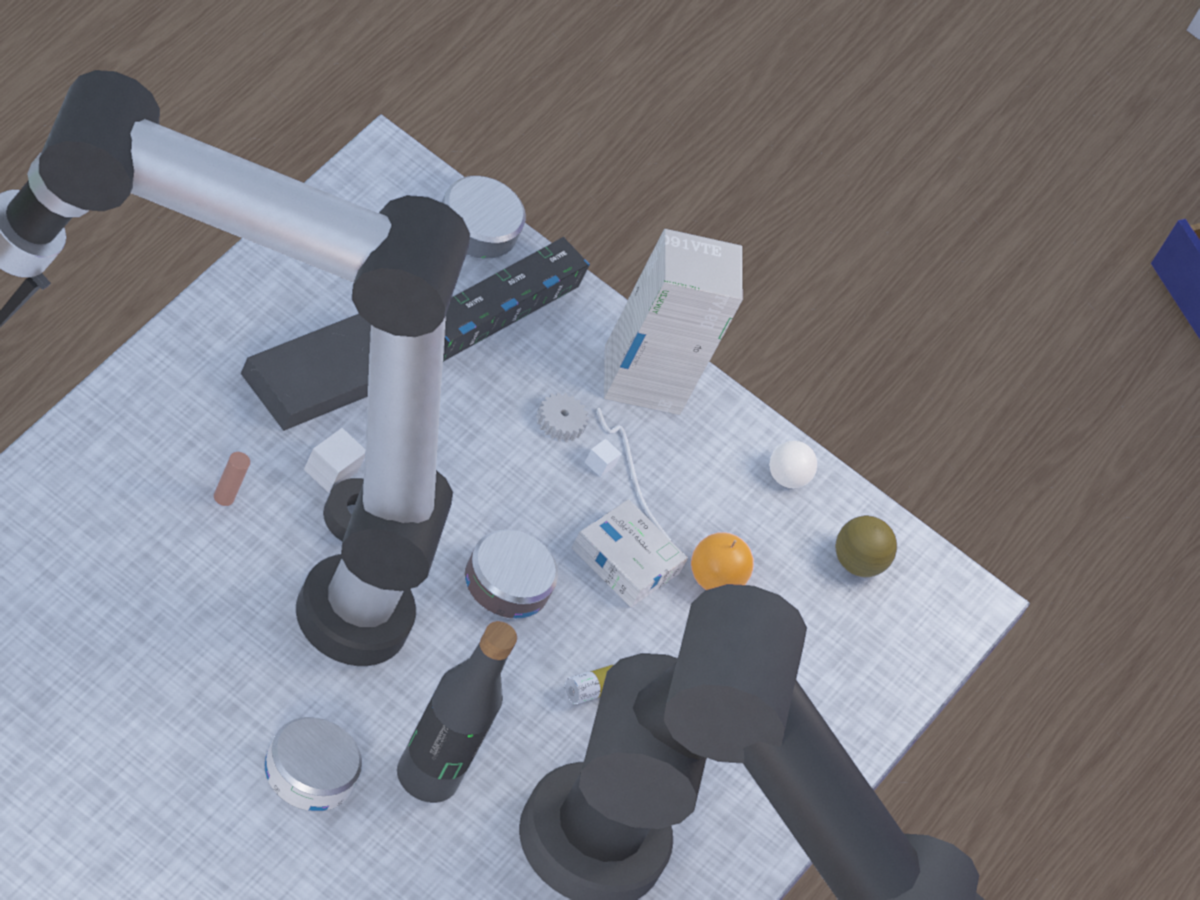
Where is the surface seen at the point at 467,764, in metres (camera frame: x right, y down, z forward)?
(-0.121, 0.286, 4.593)

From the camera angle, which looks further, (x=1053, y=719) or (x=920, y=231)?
(x=920, y=231)

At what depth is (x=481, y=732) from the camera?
4.55 m

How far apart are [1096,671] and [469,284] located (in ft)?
4.02

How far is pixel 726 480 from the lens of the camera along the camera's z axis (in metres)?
4.97

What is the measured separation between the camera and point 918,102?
6.40 m

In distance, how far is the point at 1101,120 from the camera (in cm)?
648.4

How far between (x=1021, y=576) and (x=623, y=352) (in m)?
1.16

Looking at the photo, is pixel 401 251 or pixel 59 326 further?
pixel 59 326

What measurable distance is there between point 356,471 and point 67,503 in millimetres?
293

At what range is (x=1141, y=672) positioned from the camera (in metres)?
5.94

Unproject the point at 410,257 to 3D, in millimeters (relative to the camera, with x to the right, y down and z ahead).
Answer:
(-162, -164, 4301)

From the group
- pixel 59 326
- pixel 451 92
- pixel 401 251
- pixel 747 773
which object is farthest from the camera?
pixel 451 92

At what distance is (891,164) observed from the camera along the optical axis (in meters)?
6.32

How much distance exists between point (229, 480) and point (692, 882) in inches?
22.59

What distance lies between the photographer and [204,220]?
4.35 meters

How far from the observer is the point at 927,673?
4.91 m
